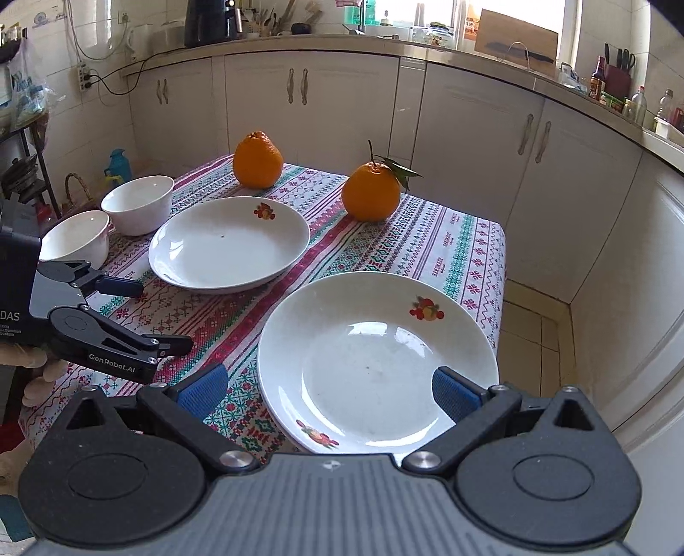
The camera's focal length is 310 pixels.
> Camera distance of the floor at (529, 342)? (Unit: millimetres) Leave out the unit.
979
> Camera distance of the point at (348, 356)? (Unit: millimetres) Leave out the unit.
262
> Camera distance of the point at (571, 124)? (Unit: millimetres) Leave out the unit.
644
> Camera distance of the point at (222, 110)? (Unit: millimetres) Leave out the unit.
1194
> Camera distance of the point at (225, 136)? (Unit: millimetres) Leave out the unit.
1280
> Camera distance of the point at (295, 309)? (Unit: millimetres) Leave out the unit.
263
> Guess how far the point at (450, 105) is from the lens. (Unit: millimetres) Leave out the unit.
819
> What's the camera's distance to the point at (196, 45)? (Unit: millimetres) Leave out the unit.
1018
